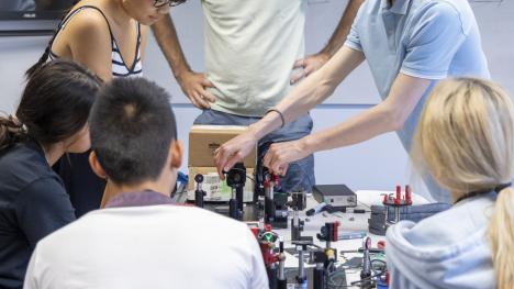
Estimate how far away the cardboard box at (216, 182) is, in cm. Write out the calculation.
Edge pixels: (221, 125), (221, 202)
Actual span: about 27.4 cm
Apparent span = 202 - 125 = 77 px
Focal length: about 850 px
Depth = focal length * actual span / apparent span = 850 * 27.4 / 77 = 302.5 cm
